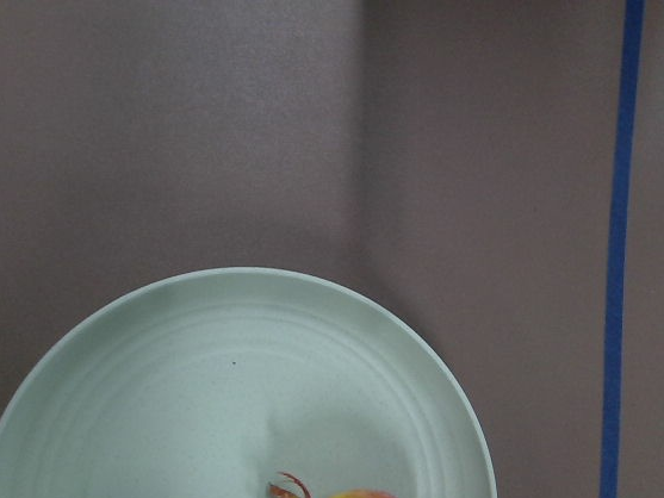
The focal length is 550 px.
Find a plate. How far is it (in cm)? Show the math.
Location: (138, 443)
Edge pixels: (1, 419), (476, 419)
Apparent size = 476 − 1 = 475 px
Real size ≈ 20.8 cm
Distance from the camera = focal length × real size ÷ apparent size = 550 × 20.8 ÷ 475 = 24.1 cm
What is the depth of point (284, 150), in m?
0.274
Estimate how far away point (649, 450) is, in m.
0.295
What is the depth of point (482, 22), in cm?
28.8
